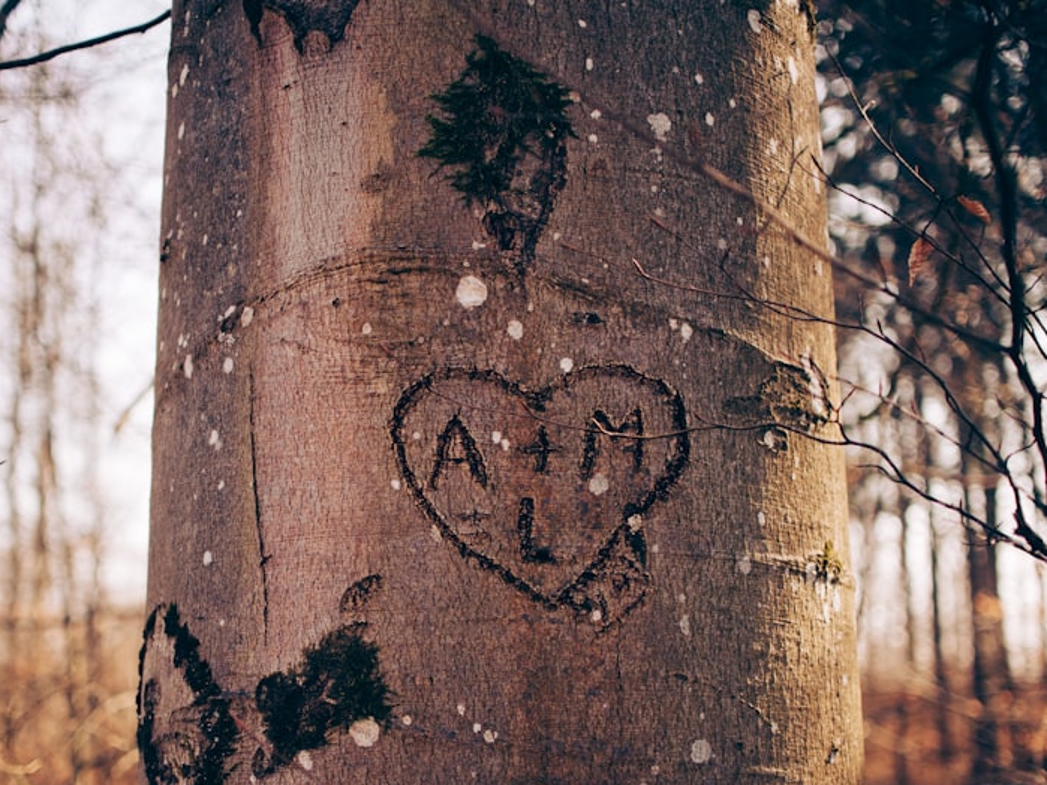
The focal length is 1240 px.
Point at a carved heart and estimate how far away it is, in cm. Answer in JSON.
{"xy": [545, 477], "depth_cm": 65.9}
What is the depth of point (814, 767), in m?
0.681
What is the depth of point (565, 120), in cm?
69.7
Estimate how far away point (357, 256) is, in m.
0.692
